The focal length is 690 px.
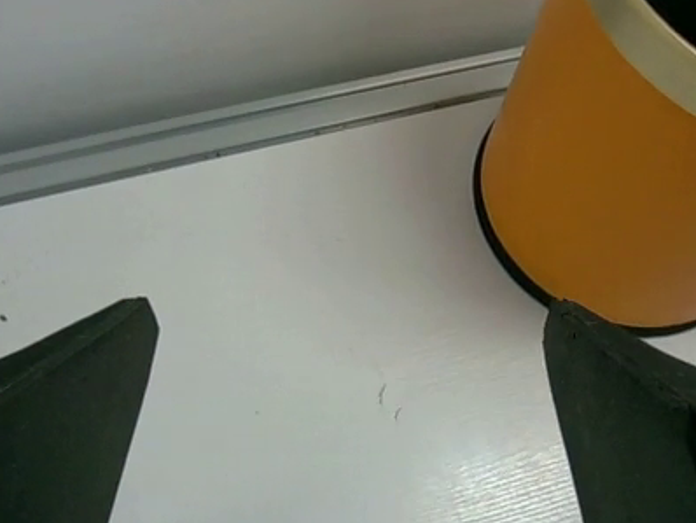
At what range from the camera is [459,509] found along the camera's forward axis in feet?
1.48

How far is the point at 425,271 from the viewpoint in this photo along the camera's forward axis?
0.52 m

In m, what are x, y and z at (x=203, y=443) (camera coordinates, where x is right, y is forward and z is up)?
(-0.096, 0.465, -0.121)

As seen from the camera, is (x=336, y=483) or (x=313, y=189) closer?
(x=336, y=483)

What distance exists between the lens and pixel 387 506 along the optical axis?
17.76 inches

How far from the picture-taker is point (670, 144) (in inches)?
12.34

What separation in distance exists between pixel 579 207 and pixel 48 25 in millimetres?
387

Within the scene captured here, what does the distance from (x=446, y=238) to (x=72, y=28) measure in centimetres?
31.7

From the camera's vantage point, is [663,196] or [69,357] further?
[663,196]

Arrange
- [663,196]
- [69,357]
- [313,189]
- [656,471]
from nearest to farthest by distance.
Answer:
[656,471]
[69,357]
[663,196]
[313,189]

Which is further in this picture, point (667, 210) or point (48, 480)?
point (667, 210)

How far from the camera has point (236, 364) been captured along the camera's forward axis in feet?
1.60

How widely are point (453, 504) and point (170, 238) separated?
27.8 centimetres

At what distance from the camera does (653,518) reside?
0.09 metres

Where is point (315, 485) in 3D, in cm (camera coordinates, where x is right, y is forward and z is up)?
(-2.1, 45.6, -14.6)

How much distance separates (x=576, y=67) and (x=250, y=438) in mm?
309

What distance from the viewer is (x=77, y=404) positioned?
4.57 inches

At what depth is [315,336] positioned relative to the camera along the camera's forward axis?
495mm

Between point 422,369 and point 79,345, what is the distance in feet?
1.27

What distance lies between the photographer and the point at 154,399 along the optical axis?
1.560 feet

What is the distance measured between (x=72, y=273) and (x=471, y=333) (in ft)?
0.97

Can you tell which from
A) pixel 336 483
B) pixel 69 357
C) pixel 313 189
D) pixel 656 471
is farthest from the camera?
pixel 313 189

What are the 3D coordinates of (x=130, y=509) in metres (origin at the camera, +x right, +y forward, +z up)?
(-0.139, 0.448, -0.158)
